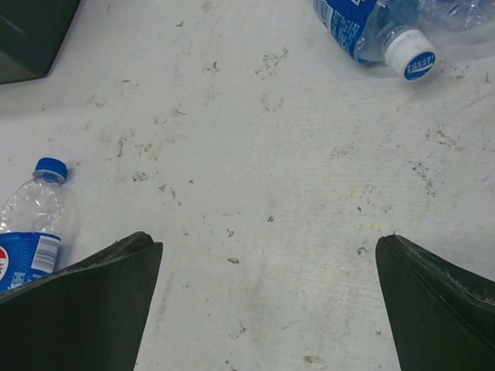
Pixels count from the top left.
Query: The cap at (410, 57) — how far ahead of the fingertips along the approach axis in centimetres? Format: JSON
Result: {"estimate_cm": 16.1}
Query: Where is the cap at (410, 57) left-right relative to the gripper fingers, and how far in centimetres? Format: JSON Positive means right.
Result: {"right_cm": 9.6}
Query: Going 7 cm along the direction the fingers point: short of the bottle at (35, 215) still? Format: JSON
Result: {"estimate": true}
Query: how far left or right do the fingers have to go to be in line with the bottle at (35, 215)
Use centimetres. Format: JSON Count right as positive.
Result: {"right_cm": -23.6}
